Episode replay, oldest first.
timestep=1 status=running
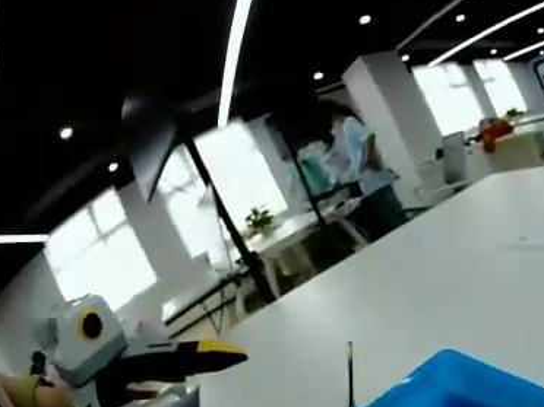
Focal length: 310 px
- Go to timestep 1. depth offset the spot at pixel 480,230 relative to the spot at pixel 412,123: -3.07 metres.
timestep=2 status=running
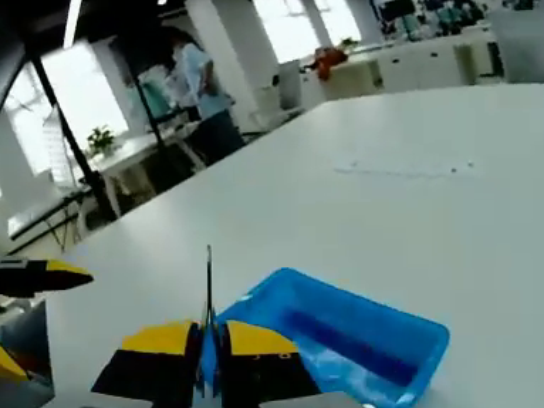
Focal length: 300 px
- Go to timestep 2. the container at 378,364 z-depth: 0.20 metres.
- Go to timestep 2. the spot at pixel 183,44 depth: 1.89 metres.
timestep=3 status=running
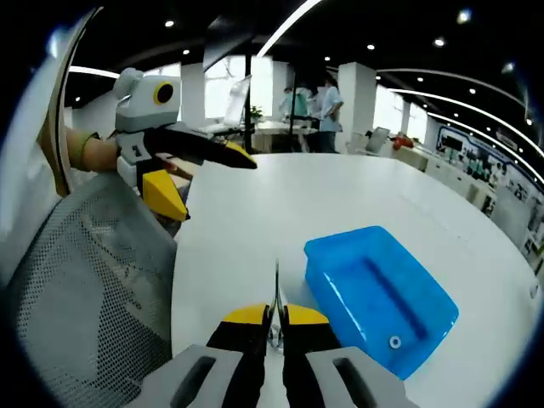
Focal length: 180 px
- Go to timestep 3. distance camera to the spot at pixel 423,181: 0.60 metres.
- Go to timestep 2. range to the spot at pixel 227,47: 3.45 metres.
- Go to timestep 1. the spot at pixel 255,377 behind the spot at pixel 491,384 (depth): 0.28 metres.
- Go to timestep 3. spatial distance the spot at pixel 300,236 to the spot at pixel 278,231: 0.04 metres.
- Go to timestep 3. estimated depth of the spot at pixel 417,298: 0.14 metres.
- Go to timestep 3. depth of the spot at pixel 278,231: 0.29 metres.
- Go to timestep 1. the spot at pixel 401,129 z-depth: 3.54 metres.
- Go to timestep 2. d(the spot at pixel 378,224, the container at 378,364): 0.20 metres.
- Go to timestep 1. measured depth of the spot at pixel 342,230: 2.37 metres.
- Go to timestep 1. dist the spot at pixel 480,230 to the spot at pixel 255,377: 0.52 metres.
